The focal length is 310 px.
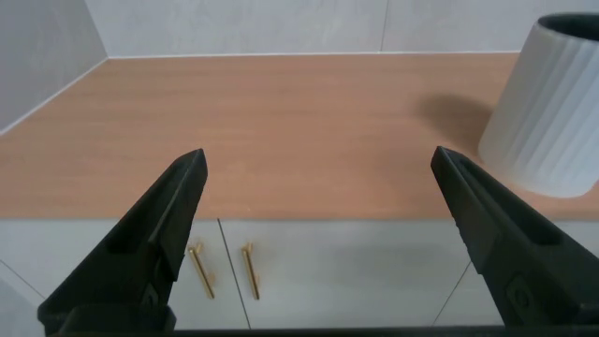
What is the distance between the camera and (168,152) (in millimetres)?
510

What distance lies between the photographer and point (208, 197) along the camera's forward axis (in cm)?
42.3

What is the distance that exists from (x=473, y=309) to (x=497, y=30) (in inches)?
27.99

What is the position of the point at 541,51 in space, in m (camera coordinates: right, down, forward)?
(0.282, -0.141, 0.348)

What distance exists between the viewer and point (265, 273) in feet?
1.758

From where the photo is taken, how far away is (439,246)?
46.6 centimetres

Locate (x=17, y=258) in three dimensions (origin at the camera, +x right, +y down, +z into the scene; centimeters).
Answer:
(-48.7, 14.9, 51.8)

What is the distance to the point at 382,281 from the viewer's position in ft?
1.792

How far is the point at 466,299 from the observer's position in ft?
1.953

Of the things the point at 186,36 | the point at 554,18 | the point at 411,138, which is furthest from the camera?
the point at 186,36

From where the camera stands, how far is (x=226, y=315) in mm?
676

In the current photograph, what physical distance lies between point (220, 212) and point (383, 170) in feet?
0.802

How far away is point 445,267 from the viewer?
508 millimetres

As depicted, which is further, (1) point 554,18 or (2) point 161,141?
(2) point 161,141

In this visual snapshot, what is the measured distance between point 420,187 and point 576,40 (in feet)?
0.758

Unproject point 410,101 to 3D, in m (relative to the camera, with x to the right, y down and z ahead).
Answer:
(0.233, -0.149, 0.637)

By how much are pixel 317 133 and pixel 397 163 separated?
0.490 ft

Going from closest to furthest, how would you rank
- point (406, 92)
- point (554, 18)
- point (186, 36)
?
1. point (554, 18)
2. point (406, 92)
3. point (186, 36)

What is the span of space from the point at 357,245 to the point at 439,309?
1.025 ft

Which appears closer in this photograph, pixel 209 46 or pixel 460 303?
pixel 460 303

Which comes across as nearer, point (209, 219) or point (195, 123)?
point (209, 219)

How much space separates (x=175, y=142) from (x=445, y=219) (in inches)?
17.55

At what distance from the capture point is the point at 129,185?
447mm
